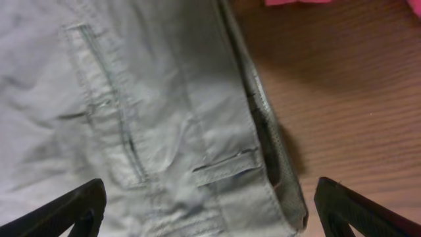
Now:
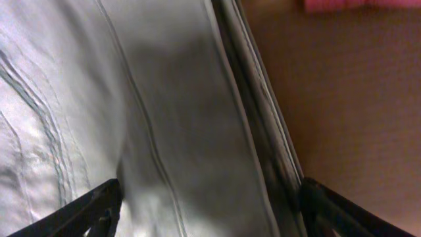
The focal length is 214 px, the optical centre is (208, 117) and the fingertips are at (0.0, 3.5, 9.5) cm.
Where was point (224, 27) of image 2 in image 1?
[223, 19]
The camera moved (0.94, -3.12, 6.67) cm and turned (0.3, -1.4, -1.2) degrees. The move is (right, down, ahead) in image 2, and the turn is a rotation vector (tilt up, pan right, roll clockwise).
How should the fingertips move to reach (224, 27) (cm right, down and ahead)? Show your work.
Match in image 1: (223, 19)
Lens distortion: small
With the camera's turn undone = (223, 19) rotated by (-0.3, 1.4, 1.2) degrees = (230, 21)
Parallax in x = 230 - 224 = 6 px, too small to triangulate
Depth by eye ≈ 8.7 cm
Right of the camera = (x - centre x) * depth / focal length = (224 - 208) * 8.7 / 214 = 0.7 cm
Down from the camera = (y - centre y) * depth / focal length = (27 - 117) * 8.7 / 214 = -3.7 cm
Offset = (right, down, depth) - fingertips = (0.7, -3.7, 8.7) - (0.0, 3.5, 9.5) = (0.7, -7.2, -0.8) cm
Would the fingertips close on that exact spot? no
